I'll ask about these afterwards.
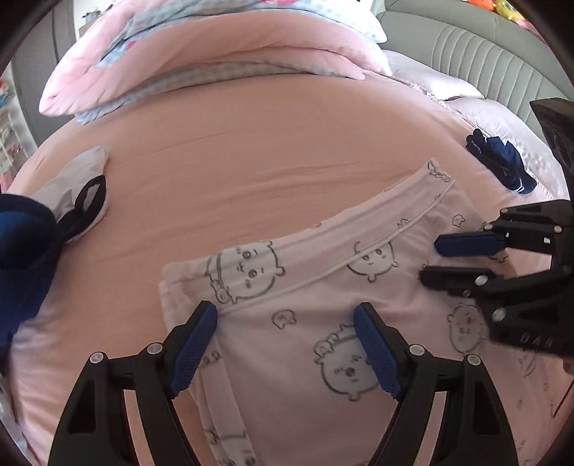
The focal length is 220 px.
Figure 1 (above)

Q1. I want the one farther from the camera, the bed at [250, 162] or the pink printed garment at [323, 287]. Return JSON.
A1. {"estimate": "bed"}

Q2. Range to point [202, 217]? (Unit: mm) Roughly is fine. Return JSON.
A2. {"estimate_mm": 188}

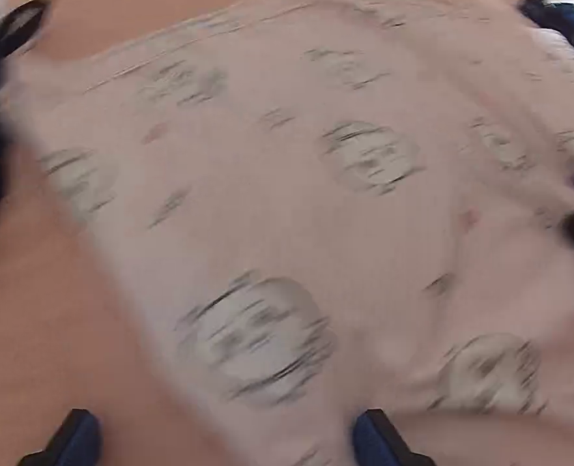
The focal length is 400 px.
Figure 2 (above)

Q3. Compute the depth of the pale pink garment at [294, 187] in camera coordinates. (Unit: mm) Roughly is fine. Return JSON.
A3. {"estimate_mm": 156}

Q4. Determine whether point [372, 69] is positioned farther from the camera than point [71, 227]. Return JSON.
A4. {"estimate": true}

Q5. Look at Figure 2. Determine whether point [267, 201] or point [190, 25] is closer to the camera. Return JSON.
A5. {"estimate": "point [267, 201]"}

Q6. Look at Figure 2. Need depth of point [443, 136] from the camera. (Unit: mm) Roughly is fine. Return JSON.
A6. {"estimate_mm": 190}

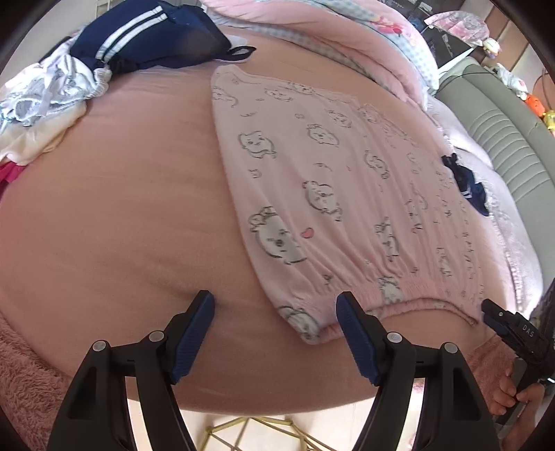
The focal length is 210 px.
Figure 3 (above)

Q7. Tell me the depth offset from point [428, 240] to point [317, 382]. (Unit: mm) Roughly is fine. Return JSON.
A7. {"estimate_mm": -89}

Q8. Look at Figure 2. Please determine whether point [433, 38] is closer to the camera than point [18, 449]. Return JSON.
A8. {"estimate": false}

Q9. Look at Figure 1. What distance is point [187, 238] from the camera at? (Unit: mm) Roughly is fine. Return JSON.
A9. {"estimate_mm": 173}

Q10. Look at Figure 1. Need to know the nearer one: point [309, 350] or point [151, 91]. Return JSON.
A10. {"estimate": "point [309, 350]"}

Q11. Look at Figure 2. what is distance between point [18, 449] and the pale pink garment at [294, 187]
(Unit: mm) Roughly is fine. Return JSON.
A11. {"estimate_mm": 134}

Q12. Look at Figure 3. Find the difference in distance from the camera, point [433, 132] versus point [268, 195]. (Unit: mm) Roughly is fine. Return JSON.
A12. {"estimate_mm": 323}

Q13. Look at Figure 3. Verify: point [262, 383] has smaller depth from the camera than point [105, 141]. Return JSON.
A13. {"estimate": true}

